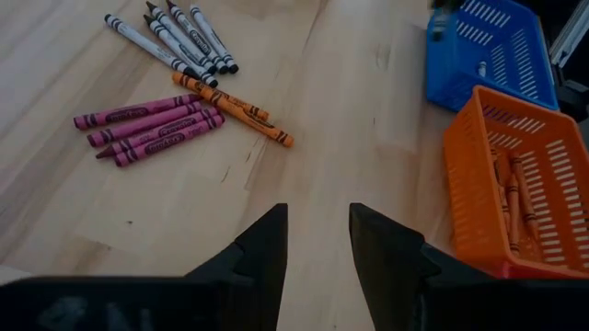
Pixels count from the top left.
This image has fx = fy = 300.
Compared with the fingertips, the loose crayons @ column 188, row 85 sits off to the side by 0.098 m to the left.
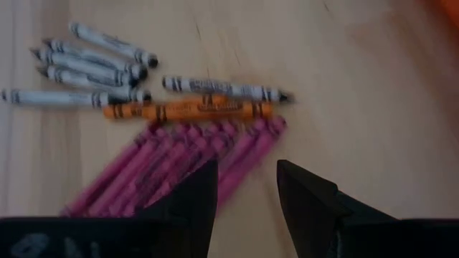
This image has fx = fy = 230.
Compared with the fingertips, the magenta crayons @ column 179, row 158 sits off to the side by 0.042 m to the left.
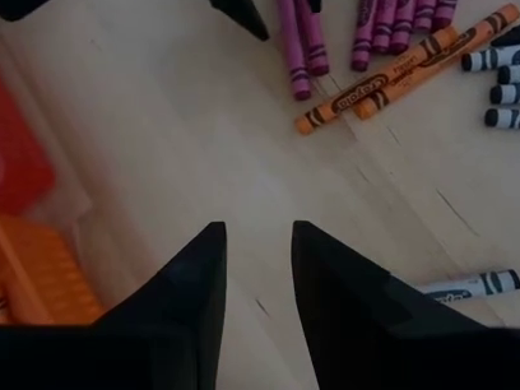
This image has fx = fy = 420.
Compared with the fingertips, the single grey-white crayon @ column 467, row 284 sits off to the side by 0.098 m to the right.
